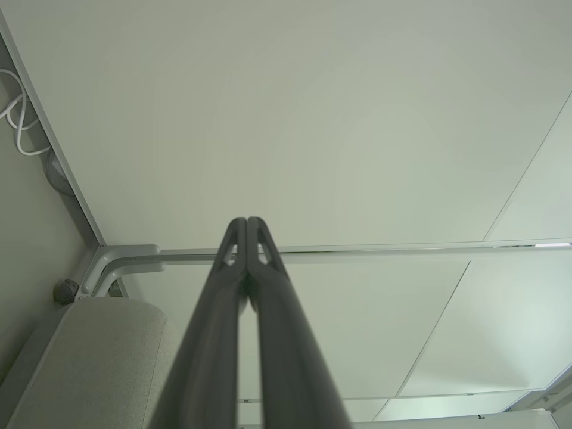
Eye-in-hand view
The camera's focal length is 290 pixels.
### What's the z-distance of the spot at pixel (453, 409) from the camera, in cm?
164.1 cm

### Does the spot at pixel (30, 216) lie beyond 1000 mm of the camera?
No

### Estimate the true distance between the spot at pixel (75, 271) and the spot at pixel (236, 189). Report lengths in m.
0.534 m

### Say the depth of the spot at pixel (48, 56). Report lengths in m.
0.503 m

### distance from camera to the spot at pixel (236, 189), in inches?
29.0 in

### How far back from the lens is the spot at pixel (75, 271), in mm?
776 mm

